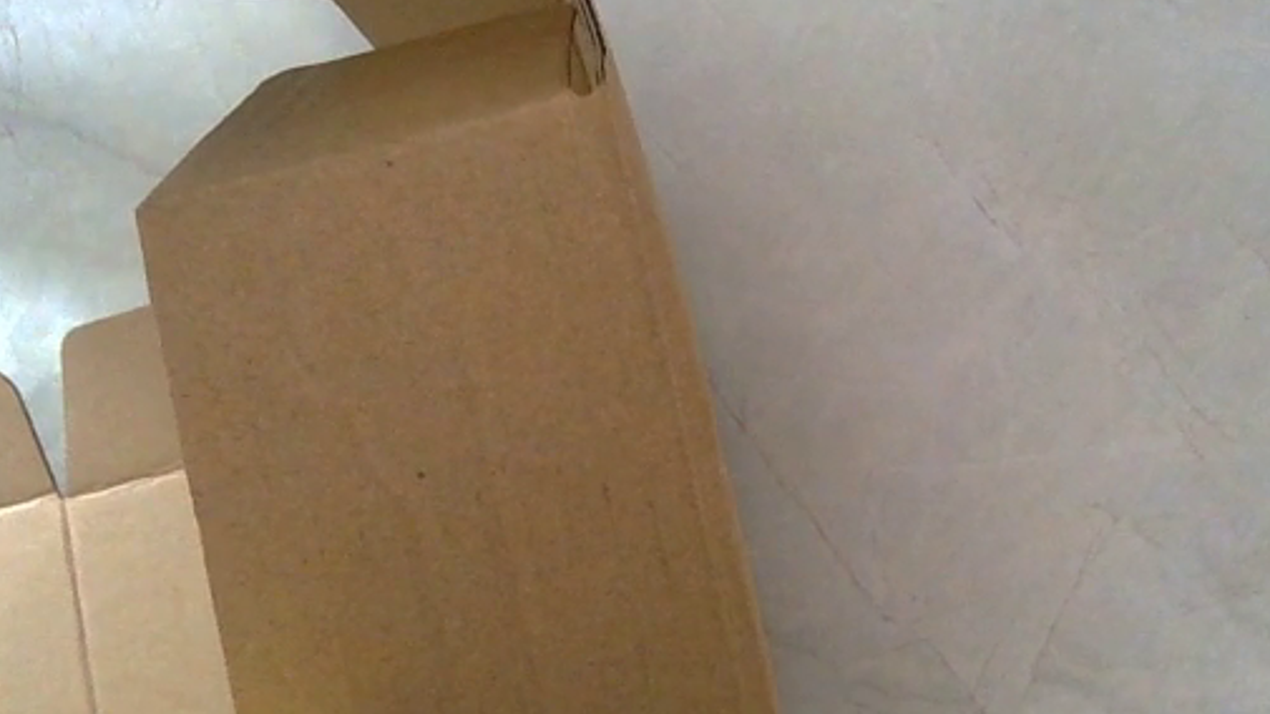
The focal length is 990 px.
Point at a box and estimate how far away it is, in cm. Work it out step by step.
Pixel: (471, 544)
Edge pixels: (201, 542), (712, 430)
Size in pixels = sqrt((712 - 201)**2 + (542 - 430)**2) = 523 px
Real size ~ 5.1 cm
Depth = focal length * real size / size in pixels = 990 * 5.1 / 523 = 9.7 cm
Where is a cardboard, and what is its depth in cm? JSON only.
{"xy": [91, 664], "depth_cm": 29.1}
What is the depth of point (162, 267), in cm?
9.7
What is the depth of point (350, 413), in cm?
9.5
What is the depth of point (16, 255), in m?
0.321
